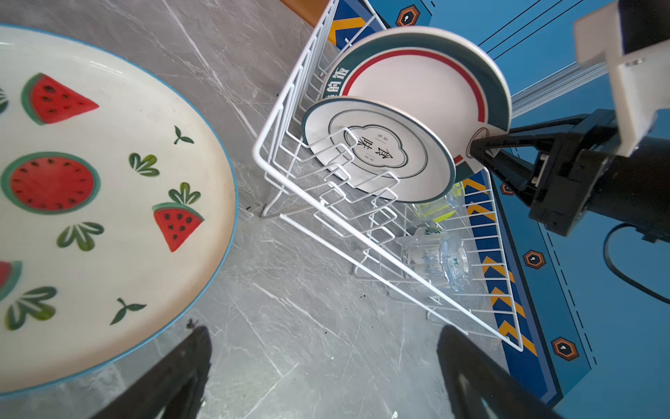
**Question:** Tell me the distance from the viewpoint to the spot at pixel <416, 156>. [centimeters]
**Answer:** Around 26.0 cm.

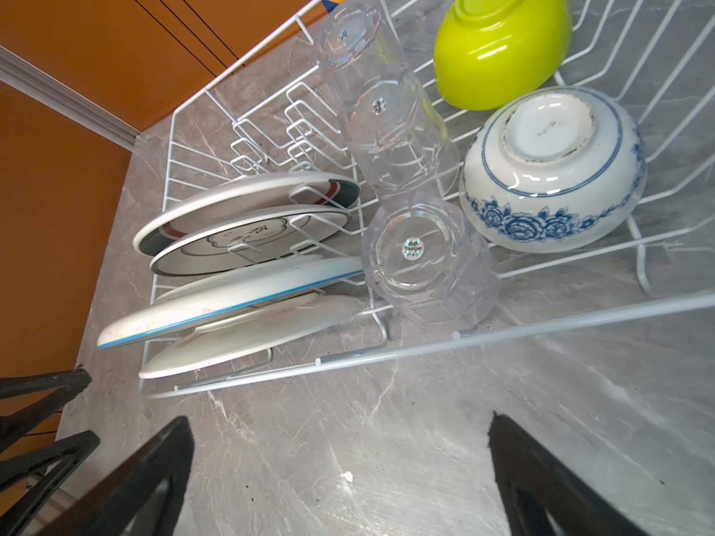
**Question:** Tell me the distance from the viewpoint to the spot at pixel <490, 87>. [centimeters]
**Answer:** Around 22.8 cm.

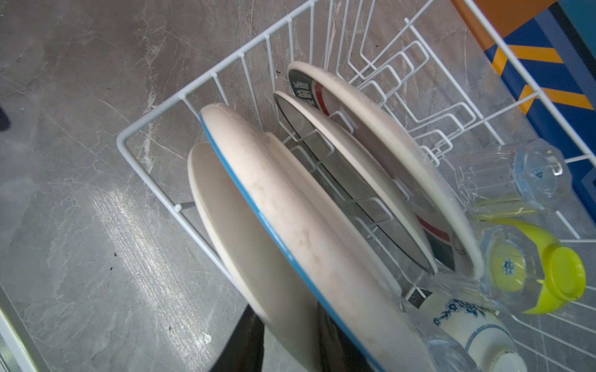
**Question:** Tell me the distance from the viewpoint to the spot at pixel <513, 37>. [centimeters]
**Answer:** Around 36.0 cm.

